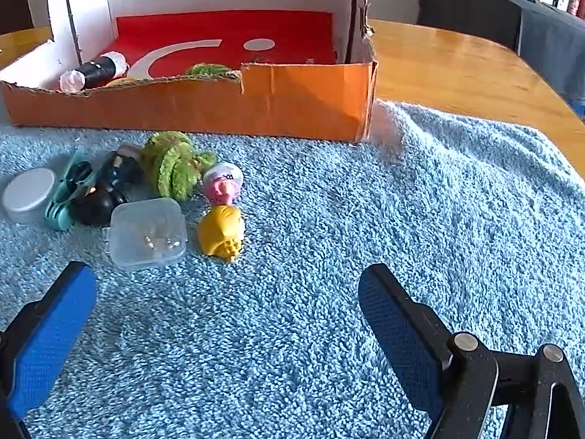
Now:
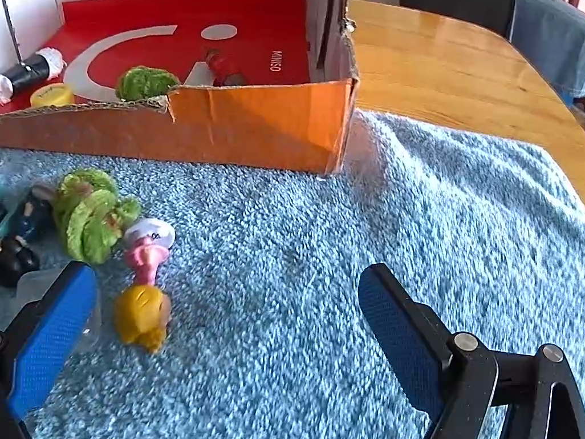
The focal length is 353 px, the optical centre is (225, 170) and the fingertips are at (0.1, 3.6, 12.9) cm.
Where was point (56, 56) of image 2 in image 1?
[120, 58]
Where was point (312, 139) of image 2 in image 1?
[345, 109]
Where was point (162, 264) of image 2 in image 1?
[235, 197]
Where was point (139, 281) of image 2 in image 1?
[220, 205]
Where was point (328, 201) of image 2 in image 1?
[359, 160]
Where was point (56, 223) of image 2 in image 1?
[145, 169]
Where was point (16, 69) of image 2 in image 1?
[85, 68]
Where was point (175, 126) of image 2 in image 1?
[241, 99]
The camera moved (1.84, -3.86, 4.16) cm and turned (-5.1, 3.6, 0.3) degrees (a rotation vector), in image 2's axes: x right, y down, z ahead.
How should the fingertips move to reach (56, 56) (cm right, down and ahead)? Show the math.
Same point in image 1: (120, 58)
Lens distortion: too large to triangulate
Depth: about 24.5 cm
Right of the camera: about -13.4 cm
Down from the camera: about -9.0 cm
From the fingertips = (right, down, depth) - fingertips = (-13.4, -9.0, 24.5) - (0.1, 3.6, 12.9) = (-13.5, -12.6, 11.6) cm
Between the fingers? no
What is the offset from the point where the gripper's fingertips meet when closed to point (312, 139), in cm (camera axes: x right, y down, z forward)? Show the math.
Same point in image 1: (345, 109)
Lens distortion: small
Without the rotation = (345, 109) rotated by (5.1, -3.6, -0.3) degrees = (322, 77)
Shift in y = 77 - 139 = -62 px
Pixels from centre = 77 - 170 = -93 px
Depth = (focal length * move down - pixels from centre * move ahead) / shift = (353 * (-3.86) - (-93) * 4.16) / (-62) = (-1362.58 - (-386.88)) / (-62) = -975.7 / (-62) = 15.7 cm
Right of the camera = (x - centre x) * depth / focal length = (312 - 225) * 15.7 / 353 = 3.9 cm
Down from the camera = (y - centre y) * depth / focal length = (139 - 170) * 15.7 / 353 = -1.4 cm
From the fingertips = (right, down, depth) - fingertips = (3.9, -1.4, 15.7) - (0.1, 3.6, 12.9) = (3.8, -5.0, 2.8) cm
Between the fingers? no
